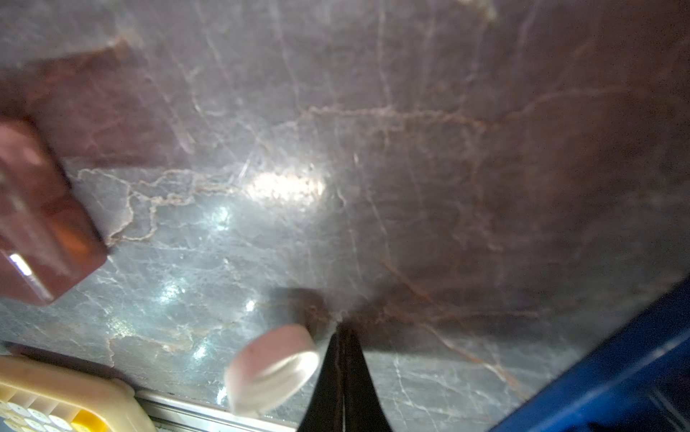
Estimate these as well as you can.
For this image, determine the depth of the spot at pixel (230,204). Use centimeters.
About 7.5 centimeters.
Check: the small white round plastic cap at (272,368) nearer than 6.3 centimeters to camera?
no
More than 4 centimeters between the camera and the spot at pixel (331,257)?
yes
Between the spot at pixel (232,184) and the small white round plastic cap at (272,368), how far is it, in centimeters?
About 5.8 centimeters.
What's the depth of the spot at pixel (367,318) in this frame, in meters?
The depth is 0.088 meters.
